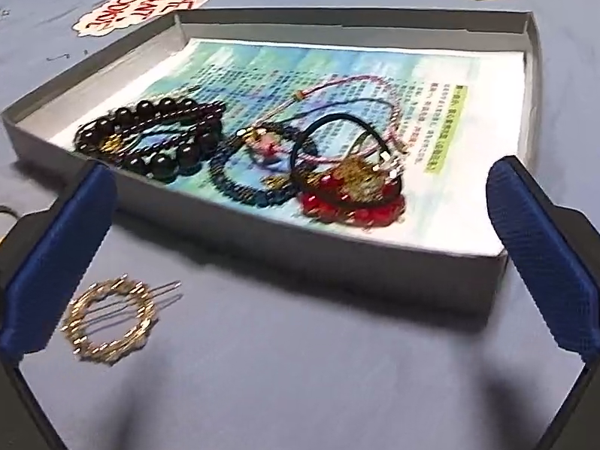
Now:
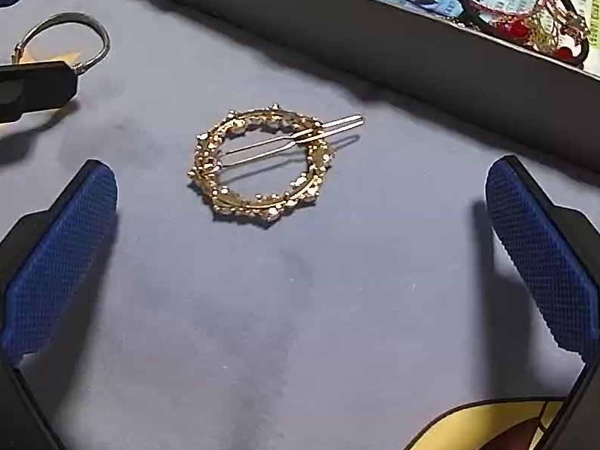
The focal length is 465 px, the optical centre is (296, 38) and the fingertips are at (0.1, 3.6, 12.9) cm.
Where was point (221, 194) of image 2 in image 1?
[81, 343]
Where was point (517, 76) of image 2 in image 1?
[308, 244]
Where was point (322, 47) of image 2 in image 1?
[168, 225]
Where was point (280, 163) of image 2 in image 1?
[124, 319]
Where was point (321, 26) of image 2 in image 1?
[164, 214]
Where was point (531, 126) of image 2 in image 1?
[333, 273]
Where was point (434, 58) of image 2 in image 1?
[245, 235]
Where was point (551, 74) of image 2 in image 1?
[334, 242]
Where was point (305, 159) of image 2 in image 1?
[138, 316]
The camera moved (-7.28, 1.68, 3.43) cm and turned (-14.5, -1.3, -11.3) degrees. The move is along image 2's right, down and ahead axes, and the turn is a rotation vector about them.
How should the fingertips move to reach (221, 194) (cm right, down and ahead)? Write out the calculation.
Match in image 1: (81, 343)
Lens distortion: too large to triangulate
Depth by eye ≈ 11.9 cm
Right of the camera ≈ -2.0 cm
Down from the camera ≈ 4.2 cm
Offset = (right, down, depth) - fingertips = (-2.0, 4.2, 11.9) - (0.1, 3.6, 12.9) = (-2.1, 0.6, -1.0) cm
Would the fingertips close on that exact spot? maybe
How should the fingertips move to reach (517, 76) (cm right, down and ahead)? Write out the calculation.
Match in image 1: (308, 244)
Lens distortion: too large to triangulate
Depth by eye ≈ 12.3 cm
Right of the camera ≈ 6.4 cm
Down from the camera ≈ 1.1 cm
Offset = (right, down, depth) - fingertips = (6.4, 1.1, 12.3) - (0.1, 3.6, 12.9) = (6.3, -2.5, -0.6) cm
Would the fingertips close on that exact spot? no
